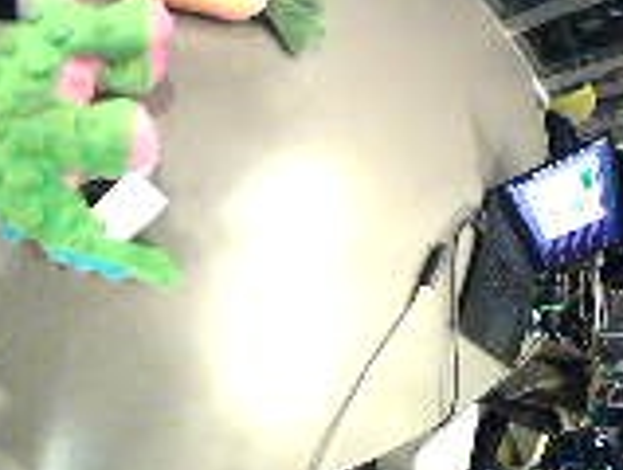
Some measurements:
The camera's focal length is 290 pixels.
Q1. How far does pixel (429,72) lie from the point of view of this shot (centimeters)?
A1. About 39.0 cm

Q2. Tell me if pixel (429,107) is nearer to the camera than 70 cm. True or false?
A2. True

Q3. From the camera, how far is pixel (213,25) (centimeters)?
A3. About 20.5 cm

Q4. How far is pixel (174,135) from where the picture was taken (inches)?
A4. About 7.7 in

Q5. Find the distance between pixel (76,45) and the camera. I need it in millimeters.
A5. About 101 mm

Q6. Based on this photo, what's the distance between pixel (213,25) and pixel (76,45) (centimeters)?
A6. About 14.1 cm

